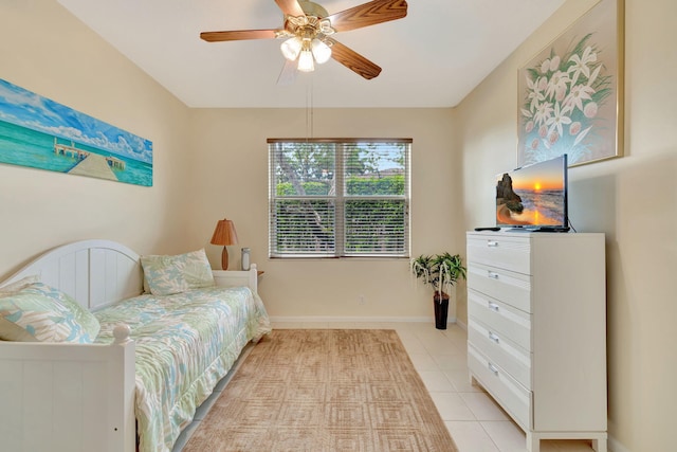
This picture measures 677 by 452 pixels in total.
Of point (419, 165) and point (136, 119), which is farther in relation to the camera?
point (419, 165)

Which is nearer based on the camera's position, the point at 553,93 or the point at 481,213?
the point at 553,93

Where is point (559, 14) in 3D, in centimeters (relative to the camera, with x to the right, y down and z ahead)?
(148, -142, 208)

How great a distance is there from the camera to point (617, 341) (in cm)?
166

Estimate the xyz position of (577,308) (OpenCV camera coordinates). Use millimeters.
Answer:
(1261, 436, 1642)

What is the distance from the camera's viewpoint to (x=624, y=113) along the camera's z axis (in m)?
1.61

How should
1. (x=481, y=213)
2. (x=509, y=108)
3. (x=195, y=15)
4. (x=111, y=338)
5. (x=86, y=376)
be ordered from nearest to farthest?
1. (x=86, y=376)
2. (x=111, y=338)
3. (x=195, y=15)
4. (x=509, y=108)
5. (x=481, y=213)

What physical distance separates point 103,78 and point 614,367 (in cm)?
391

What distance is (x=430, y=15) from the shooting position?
2.13 m

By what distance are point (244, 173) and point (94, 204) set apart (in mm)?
1737

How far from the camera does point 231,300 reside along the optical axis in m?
2.76

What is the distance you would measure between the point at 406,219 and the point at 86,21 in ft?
11.3

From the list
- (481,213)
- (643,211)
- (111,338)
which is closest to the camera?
(643,211)

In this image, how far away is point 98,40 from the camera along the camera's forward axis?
7.79 feet

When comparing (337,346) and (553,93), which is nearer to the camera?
(553,93)

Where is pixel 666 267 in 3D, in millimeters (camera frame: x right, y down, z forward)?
(1495, 188, 1413)

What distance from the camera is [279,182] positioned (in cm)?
391

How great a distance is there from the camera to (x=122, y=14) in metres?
2.12

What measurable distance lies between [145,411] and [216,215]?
2.81m

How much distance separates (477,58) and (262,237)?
2919 millimetres

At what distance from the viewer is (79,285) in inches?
85.3

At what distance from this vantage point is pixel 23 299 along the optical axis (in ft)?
4.75

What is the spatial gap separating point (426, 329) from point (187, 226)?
10.3 ft
